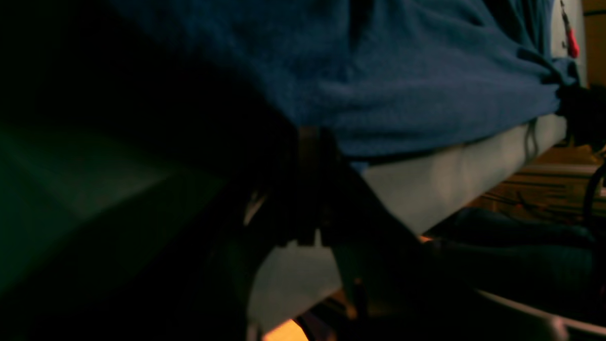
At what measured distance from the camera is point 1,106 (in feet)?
0.22

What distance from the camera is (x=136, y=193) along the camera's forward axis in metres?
0.09

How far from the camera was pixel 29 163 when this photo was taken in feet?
0.24

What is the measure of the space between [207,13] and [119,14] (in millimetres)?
29

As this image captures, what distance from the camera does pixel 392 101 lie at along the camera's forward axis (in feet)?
0.54

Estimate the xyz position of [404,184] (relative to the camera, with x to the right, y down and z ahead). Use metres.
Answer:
(0.067, 0.009, 0.185)

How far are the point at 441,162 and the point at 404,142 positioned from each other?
0.195 feet

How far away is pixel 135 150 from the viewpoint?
0.287 feet

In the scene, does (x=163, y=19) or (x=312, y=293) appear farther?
(x=312, y=293)

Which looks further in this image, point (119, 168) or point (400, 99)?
point (400, 99)

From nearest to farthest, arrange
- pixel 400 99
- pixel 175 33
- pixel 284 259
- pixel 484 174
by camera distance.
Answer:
1. pixel 175 33
2. pixel 284 259
3. pixel 400 99
4. pixel 484 174

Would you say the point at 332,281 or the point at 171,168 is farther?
the point at 332,281

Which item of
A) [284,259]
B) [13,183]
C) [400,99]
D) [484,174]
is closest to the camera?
[13,183]

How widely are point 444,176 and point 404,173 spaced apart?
0.193 feet

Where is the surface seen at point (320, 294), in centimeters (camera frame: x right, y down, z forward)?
(0.9, 6.4, 14.3)

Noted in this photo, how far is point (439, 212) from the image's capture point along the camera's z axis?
0.723 feet

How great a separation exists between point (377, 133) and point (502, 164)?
0.24 m

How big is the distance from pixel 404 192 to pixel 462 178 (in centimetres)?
9.2

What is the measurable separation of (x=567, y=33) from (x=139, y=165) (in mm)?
823

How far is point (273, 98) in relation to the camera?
11.5cm

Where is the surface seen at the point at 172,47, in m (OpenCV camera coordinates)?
(-0.044, -0.041, 0.092)

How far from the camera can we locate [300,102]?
0.412 feet

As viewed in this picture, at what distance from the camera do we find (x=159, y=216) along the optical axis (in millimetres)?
92
